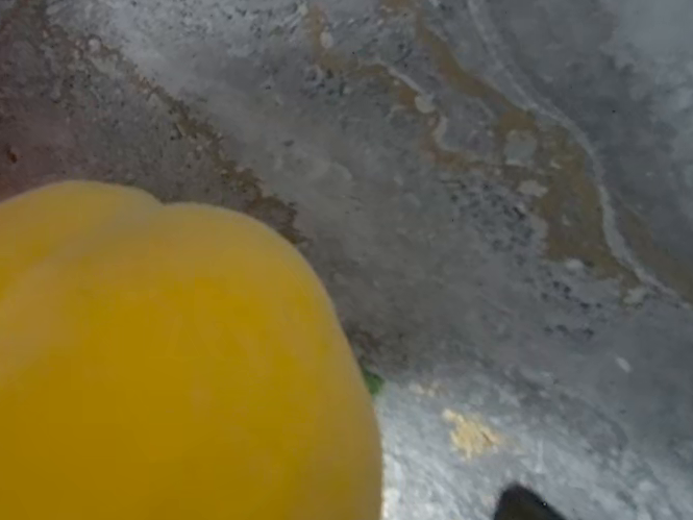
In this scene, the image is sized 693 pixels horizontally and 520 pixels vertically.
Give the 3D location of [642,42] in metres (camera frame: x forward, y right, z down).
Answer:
(0.126, 0.046, -0.034)

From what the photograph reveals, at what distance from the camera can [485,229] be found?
5.34 inches

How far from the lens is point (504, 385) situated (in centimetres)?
14.2

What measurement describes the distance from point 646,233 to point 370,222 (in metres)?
0.044

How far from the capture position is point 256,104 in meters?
0.132

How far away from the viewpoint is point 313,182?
0.135m

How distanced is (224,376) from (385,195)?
61 millimetres

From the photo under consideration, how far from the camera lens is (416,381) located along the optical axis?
0.470ft

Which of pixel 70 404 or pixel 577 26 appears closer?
pixel 70 404

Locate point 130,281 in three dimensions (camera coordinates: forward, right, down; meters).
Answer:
(0.082, -0.026, 0.003)

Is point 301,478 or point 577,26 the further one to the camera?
point 577,26

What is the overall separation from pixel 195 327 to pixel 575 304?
7.8 cm

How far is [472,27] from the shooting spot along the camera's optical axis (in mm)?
127

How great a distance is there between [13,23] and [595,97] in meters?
0.110

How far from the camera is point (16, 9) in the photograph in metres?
0.130

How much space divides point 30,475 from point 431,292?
8.3cm

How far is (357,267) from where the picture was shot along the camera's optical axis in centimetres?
13.9

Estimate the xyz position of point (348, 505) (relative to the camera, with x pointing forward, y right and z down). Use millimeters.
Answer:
(96, -1, 28)

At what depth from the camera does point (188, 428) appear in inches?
3.11
